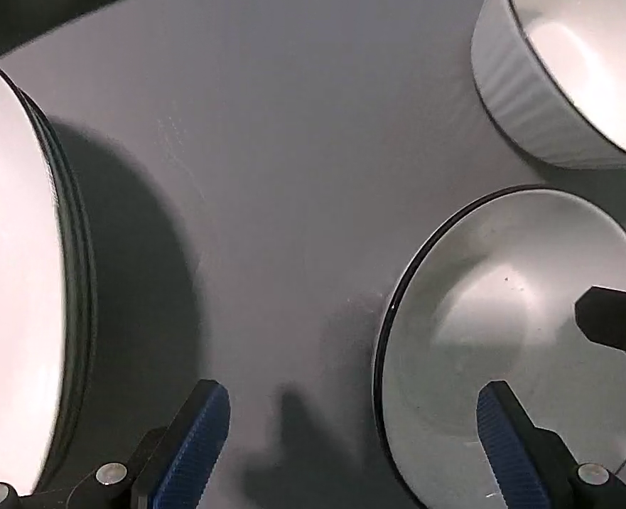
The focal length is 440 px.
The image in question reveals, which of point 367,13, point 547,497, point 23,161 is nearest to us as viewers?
point 547,497

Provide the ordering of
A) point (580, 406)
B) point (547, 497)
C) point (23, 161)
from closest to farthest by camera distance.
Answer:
point (547, 497), point (23, 161), point (580, 406)

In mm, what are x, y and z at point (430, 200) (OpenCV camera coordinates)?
(52, -24, 187)

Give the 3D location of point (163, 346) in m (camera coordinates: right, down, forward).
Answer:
(-0.061, 0.037, 0.168)

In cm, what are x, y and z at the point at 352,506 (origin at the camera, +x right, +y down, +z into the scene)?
(1.6, 11.6, 17.7)

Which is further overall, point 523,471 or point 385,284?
point 385,284

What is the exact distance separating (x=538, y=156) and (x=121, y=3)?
214 millimetres

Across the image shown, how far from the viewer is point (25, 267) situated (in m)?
0.145

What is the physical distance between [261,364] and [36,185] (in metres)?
0.111

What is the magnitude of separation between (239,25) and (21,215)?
12.1cm

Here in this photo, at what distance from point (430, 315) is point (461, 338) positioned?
19 millimetres

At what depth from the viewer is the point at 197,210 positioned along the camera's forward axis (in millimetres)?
172

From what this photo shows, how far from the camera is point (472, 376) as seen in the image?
175 millimetres

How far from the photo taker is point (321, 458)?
0.579 ft

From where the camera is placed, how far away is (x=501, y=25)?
140 mm

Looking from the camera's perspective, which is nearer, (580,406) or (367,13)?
(580,406)

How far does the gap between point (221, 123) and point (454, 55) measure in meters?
0.117

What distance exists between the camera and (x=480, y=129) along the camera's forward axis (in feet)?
0.632

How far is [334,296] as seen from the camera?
180mm

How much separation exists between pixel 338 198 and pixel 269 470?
12.0 centimetres

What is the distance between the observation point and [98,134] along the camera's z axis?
0.545ft

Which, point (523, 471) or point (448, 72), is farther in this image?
point (448, 72)

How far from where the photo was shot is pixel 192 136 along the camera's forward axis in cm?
17.3
